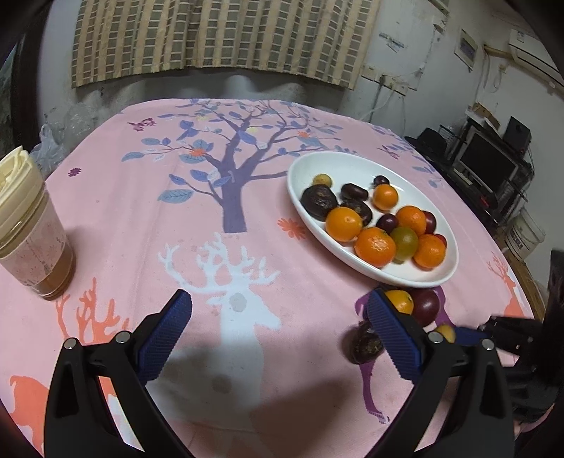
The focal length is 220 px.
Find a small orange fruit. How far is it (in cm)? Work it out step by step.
Pixel: (343, 223)
Edge pixels: (328, 213), (358, 234)
Apparent span = sqrt((358 - 328)^2 + (234 - 213)^2) = 37 px
Physical span: about 3.6 cm
Depth = focal length * physical span / apparent span = 220 * 3.6 / 37 = 21.4 cm
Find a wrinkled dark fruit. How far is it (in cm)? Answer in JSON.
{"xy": [367, 210], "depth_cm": 23.9}
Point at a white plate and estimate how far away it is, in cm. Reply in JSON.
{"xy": [343, 167], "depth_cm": 33.6}
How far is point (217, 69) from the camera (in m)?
0.764
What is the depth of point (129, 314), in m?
0.131
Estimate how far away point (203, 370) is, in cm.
12.1
